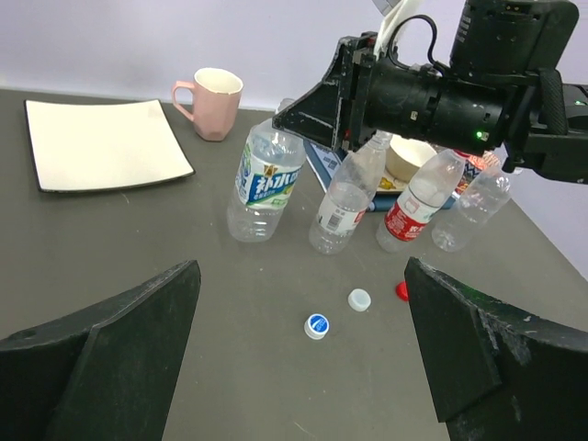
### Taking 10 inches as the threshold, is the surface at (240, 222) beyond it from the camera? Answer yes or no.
yes

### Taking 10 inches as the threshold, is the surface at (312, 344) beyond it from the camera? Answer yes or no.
yes

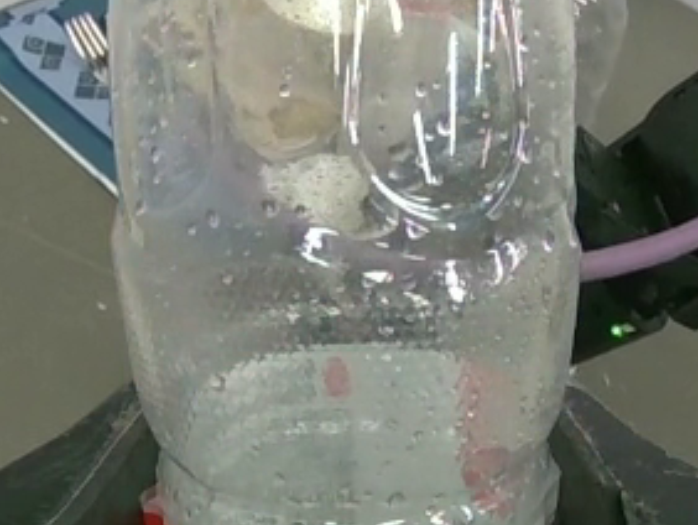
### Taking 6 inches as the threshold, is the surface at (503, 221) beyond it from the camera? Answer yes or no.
no

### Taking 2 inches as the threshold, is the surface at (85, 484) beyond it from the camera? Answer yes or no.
yes

